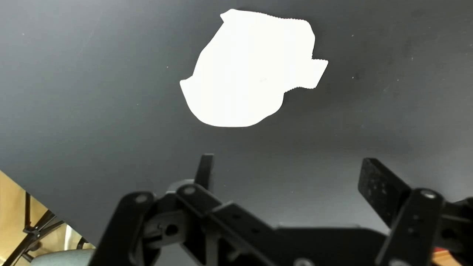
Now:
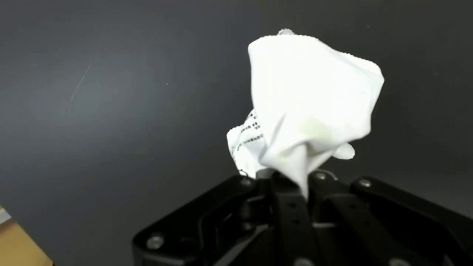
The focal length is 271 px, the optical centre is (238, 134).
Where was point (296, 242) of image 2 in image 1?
on the gripper
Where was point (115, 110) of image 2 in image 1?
[115, 87]
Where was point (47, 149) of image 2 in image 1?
[42, 117]
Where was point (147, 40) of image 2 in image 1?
[150, 24]
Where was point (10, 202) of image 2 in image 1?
[5, 162]
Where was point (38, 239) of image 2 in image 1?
[36, 193]
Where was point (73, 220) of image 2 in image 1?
[72, 178]
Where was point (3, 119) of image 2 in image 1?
out of view
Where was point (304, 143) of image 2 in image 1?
moved
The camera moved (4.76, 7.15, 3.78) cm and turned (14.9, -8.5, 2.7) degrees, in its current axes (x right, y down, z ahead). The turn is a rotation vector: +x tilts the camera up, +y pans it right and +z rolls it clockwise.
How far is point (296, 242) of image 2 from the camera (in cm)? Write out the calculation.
Match in image 1: it moves with the camera, so can't triangulate
Depth by eye: about 7.7 cm
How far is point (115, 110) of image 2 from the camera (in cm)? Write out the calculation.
Match in image 1: (115, 87)
Lens distortion: small
Corrected for the turn = (115, 87) rotated by (-14.9, 8.5, -2.7) degrees = (161, 163)
Parallax in y = 163 - 110 = 53 px
Pixels from centre = 163 - 134 = 29 px
Depth = (focal length * move down - pixels from centre * move ahead) / parallax = (271 * 7.15 - 29 * 3.78) / 53 = (1937.65 - 109.62) / 53 = 1828.03 / 53 = 34.5 cm
